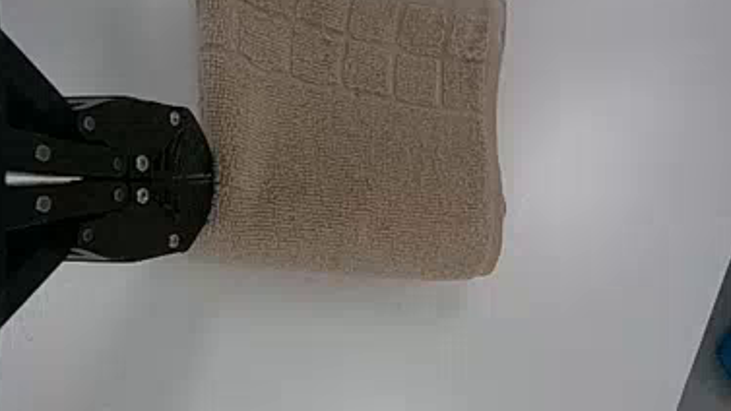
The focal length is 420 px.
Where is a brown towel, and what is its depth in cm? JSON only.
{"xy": [351, 47], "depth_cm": 23.1}
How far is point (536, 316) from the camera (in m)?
0.29
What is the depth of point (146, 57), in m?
0.22
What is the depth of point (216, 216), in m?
0.20
